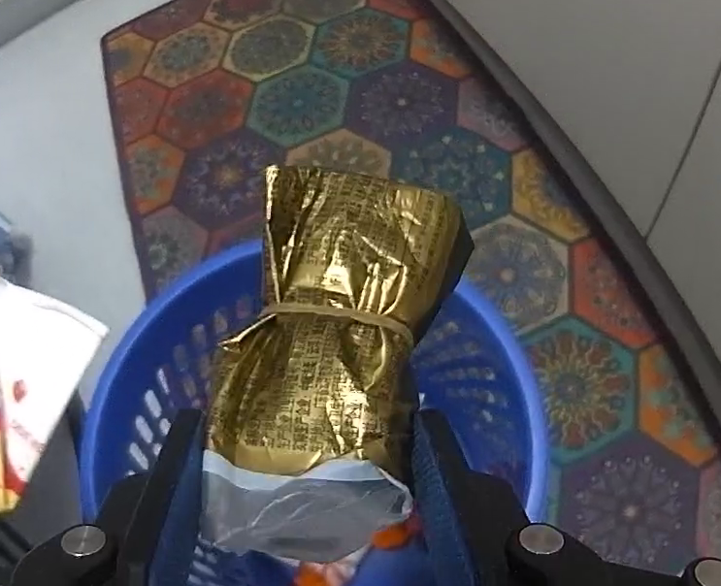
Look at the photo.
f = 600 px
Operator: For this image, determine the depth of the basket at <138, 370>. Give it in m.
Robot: The basket at <138, 370> sits about 0.337 metres away.
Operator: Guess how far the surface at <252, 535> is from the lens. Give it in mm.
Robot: I'd say 102 millimetres.
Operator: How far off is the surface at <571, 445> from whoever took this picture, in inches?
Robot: Its depth is about 19.7 inches.
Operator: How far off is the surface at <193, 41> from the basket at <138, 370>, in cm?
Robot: ~63.6 centimetres
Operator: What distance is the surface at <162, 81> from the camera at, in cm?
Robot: The camera is 77.5 centimetres from the surface at <162, 81>.
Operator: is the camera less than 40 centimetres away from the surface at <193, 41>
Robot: No.
